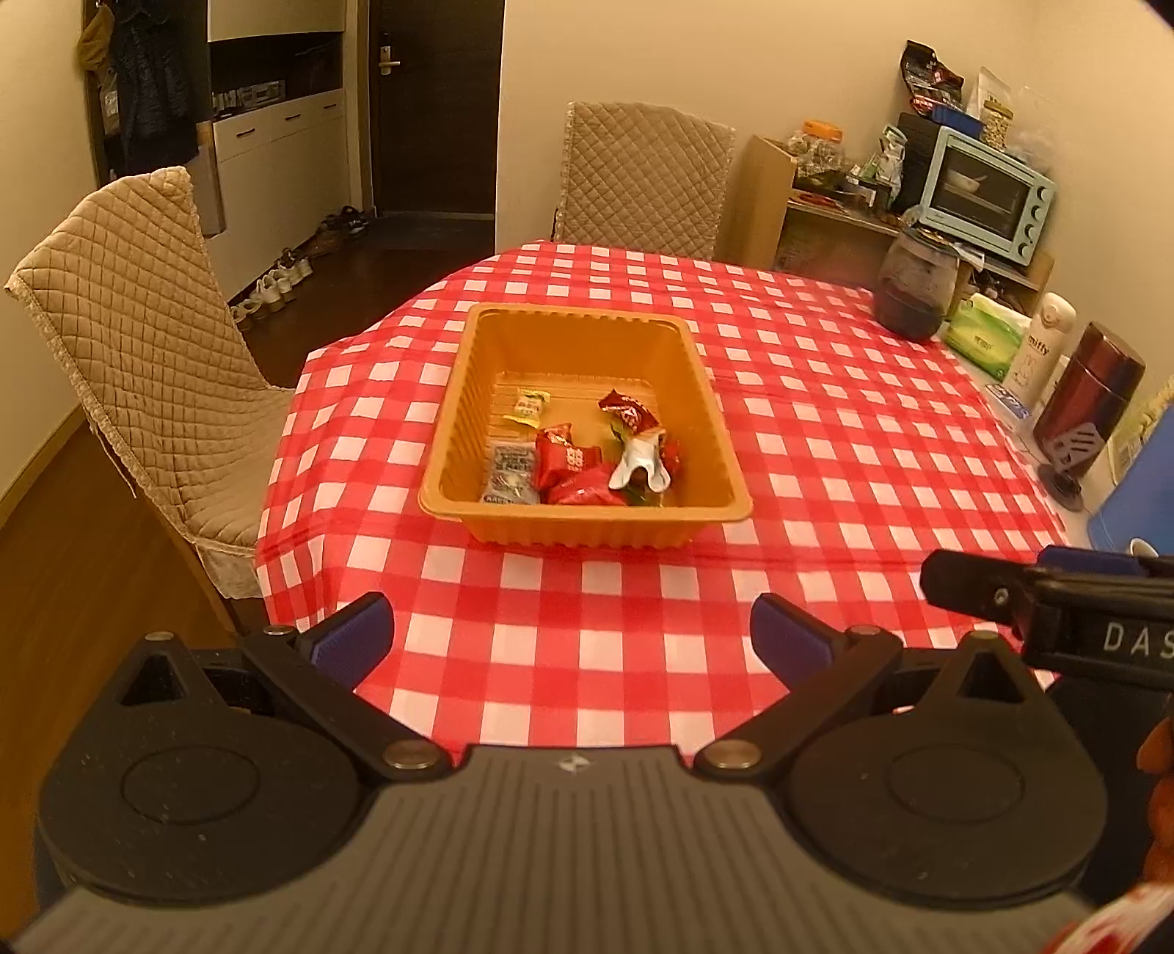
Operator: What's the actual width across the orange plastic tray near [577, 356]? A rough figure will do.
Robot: 22 centimeters
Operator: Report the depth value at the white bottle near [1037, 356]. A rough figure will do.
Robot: 57 centimeters
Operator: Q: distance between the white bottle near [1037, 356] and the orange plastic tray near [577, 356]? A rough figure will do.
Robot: 67 centimeters
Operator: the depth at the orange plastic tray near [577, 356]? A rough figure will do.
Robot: 55 centimeters
